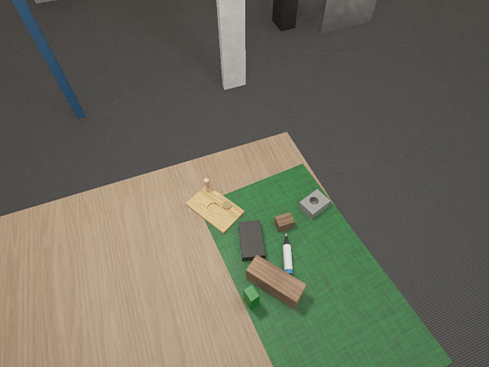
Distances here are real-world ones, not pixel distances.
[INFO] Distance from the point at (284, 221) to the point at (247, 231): 0.088 m
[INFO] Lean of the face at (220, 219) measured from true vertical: 90 deg
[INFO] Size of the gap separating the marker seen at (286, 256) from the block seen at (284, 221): 0.011 m
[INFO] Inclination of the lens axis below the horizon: 54 deg
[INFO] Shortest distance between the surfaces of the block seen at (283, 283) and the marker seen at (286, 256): 0.010 m
